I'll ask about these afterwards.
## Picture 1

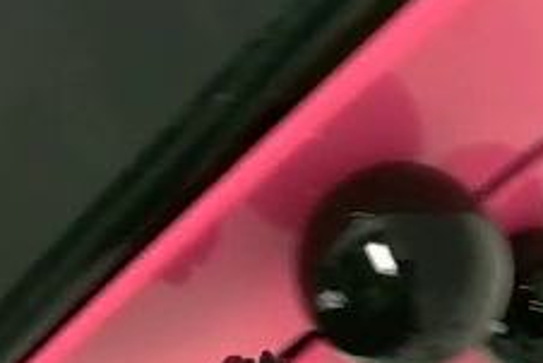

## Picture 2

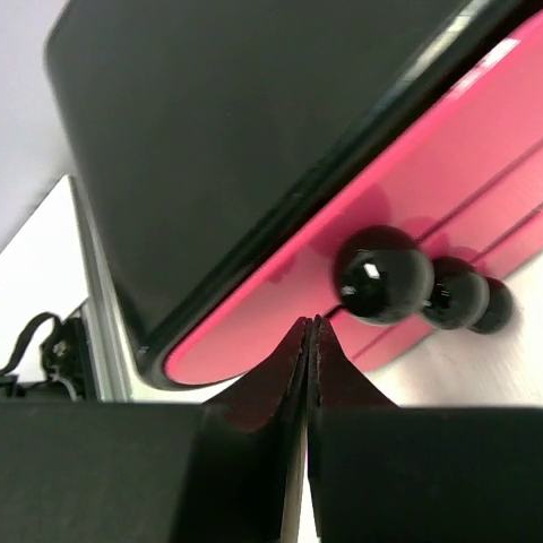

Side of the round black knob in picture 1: right.
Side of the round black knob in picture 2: right.
